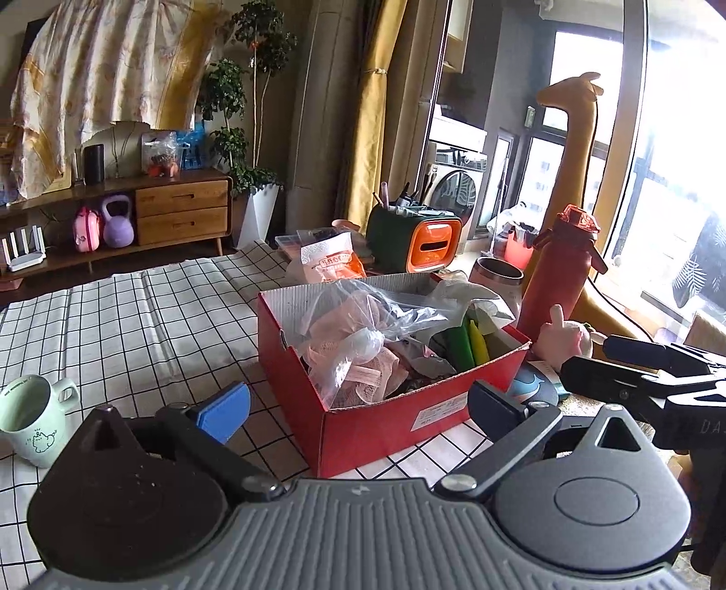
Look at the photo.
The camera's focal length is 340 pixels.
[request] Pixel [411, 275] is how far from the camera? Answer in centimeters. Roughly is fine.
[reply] That's 52 centimeters.
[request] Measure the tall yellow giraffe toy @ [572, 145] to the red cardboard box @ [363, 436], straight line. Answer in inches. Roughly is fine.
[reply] Straight line: 45 inches.
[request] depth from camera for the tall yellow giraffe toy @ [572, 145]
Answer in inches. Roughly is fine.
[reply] It's 35 inches away.
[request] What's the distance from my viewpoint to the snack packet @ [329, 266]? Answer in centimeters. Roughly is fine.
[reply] The camera is 58 centimeters from the snack packet @ [329, 266].
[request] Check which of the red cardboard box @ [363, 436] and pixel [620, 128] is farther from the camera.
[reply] Pixel [620, 128], it's more distant.
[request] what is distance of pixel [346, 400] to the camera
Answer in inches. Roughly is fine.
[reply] It's about 12 inches away.
